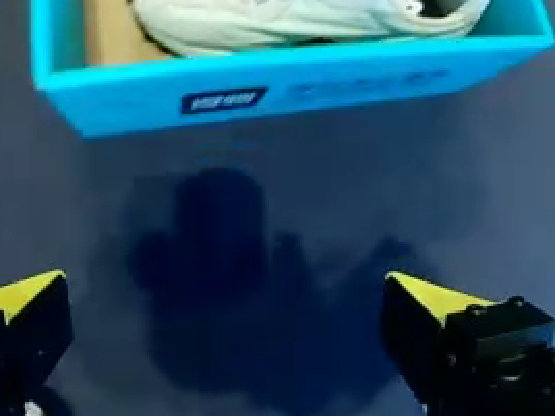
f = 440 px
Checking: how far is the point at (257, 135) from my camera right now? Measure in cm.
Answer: 36.1 cm from the camera.
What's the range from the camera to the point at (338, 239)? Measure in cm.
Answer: That's 37.8 cm.
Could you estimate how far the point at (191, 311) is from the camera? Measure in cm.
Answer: Looks like 34.4 cm.
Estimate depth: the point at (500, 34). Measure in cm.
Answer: Somewhere near 34.1 cm.
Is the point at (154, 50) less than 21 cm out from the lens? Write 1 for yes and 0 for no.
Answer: 0
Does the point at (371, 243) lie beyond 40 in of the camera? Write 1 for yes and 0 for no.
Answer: 0
